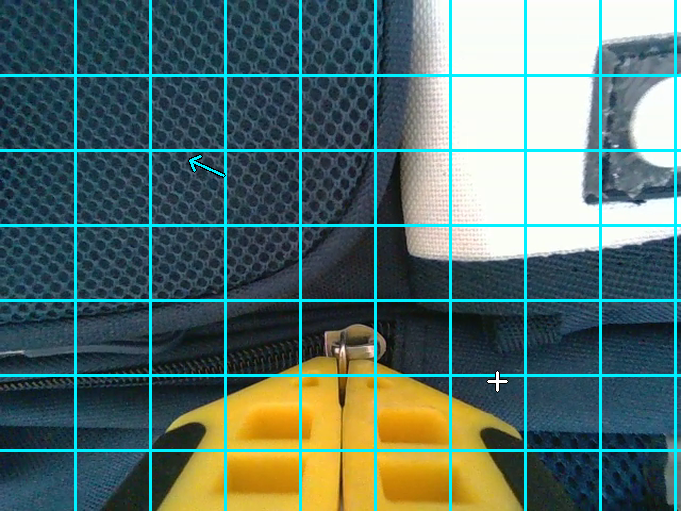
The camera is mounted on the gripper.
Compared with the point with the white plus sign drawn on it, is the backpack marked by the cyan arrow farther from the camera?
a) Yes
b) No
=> b)
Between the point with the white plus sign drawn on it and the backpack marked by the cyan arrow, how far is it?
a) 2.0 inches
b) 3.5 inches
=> b)
